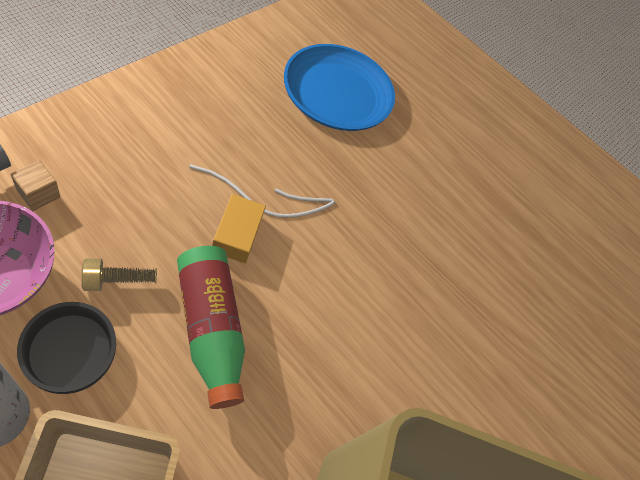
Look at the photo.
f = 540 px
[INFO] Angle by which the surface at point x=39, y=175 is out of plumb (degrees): 90
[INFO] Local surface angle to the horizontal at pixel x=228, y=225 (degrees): 0
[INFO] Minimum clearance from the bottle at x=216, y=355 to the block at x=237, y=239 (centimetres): 1
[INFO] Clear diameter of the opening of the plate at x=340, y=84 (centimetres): 14
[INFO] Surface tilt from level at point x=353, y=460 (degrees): 90
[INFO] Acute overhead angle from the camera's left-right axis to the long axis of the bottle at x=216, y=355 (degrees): 75
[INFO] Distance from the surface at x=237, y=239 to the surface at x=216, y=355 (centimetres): 13
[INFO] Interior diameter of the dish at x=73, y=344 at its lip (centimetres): 7
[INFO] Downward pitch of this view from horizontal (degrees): 56
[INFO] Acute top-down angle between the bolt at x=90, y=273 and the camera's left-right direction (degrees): 7
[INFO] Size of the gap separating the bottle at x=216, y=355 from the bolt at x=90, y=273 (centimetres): 2
